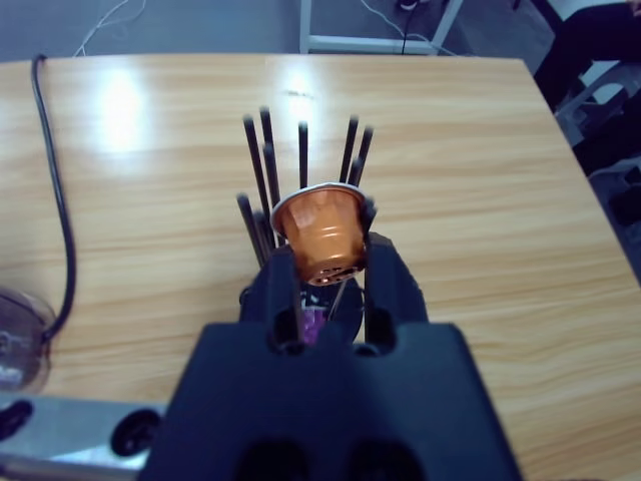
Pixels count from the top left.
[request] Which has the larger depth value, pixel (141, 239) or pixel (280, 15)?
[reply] I'd go with pixel (280, 15).
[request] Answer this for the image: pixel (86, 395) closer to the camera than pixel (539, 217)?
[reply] Yes
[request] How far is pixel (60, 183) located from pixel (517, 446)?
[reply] Straight line: 50.8 cm.
